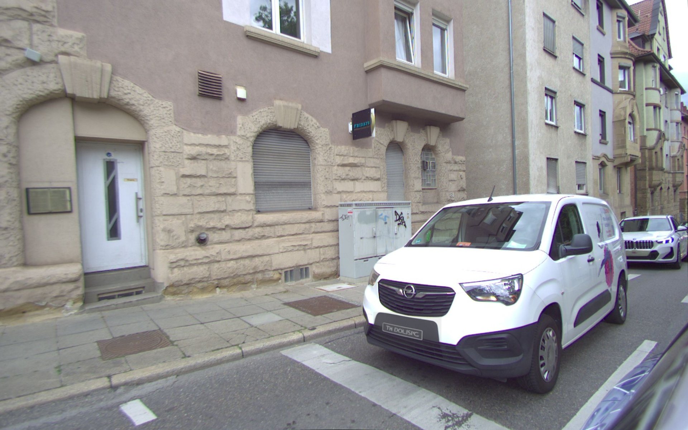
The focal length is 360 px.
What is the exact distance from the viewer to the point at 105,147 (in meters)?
5.85

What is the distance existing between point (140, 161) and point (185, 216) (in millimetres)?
1222

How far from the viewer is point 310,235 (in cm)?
764

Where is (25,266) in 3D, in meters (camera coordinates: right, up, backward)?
(-4.22, -0.72, -4.79)

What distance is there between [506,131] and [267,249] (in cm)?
1292

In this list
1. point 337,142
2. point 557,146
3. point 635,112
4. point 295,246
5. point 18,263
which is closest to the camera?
point 18,263

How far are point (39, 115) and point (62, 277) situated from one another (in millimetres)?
2216

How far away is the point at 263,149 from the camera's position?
7.36 metres

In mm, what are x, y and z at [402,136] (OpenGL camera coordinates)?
(1712, 1940, -9638)

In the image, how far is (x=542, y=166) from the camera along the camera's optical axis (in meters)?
15.6

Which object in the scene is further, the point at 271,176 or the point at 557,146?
the point at 557,146

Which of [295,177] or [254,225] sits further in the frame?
[295,177]

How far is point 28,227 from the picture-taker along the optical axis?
4917 mm

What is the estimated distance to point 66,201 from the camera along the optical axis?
5.15 meters

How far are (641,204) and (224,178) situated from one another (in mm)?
35592

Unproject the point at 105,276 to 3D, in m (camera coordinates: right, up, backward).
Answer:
(-3.74, -1.00, -5.69)

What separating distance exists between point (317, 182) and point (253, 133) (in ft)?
6.00

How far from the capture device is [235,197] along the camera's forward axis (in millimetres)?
6643

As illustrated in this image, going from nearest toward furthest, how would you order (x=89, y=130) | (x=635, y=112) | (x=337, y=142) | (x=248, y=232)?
(x=89, y=130) → (x=248, y=232) → (x=337, y=142) → (x=635, y=112)

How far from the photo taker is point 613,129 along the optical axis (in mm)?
22621

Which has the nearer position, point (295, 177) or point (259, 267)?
point (259, 267)

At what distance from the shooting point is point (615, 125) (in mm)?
23001

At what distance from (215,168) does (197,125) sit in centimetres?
77
